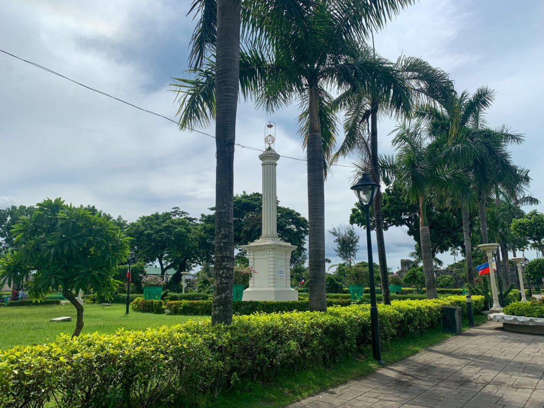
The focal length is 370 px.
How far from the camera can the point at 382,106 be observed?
39.7 ft

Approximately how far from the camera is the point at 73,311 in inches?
739

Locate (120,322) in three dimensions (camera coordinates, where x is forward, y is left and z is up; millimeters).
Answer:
(13680, 5563, -4351)

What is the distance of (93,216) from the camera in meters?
6.93

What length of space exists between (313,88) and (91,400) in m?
7.61

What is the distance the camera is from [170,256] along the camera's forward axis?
39.7m

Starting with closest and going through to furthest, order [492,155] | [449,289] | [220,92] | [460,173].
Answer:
[220,92], [460,173], [492,155], [449,289]

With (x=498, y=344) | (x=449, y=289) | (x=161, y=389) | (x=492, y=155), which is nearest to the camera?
(x=161, y=389)

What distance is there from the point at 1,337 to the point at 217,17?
915 centimetres

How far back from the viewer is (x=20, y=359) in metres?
3.28

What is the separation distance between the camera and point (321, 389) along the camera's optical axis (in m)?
5.52

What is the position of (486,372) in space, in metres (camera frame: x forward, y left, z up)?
(6.47, -3.73, -2.94)

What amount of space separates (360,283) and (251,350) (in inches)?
1046

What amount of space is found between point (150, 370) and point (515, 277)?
48416mm

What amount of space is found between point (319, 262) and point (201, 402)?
3873 mm

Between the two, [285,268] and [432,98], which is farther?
[285,268]

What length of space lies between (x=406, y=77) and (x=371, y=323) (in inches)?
304

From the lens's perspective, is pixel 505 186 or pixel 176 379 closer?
pixel 176 379

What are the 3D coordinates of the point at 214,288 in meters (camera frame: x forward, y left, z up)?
(5.46, 0.85, -1.24)

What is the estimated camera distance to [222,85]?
20.0 feet

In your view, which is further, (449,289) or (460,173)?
(449,289)

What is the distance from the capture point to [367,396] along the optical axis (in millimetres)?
5215

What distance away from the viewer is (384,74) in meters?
8.82
